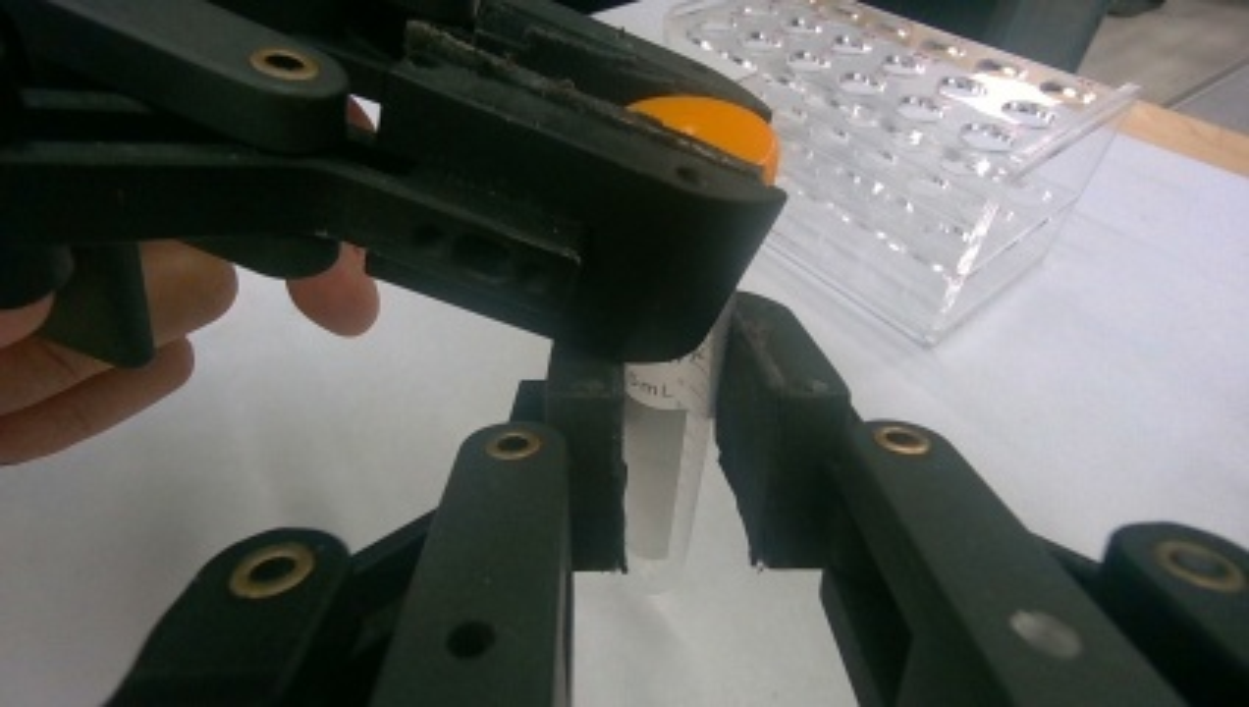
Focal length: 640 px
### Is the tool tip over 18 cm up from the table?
no

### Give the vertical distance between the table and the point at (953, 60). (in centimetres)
6.9

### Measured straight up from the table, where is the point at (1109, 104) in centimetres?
7.2

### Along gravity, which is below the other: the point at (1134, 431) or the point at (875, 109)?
point at (1134, 431)

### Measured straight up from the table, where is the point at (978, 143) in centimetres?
6.9

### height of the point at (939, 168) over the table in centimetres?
6.1

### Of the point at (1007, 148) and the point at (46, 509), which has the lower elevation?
point at (46, 509)

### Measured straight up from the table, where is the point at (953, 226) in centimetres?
4.6

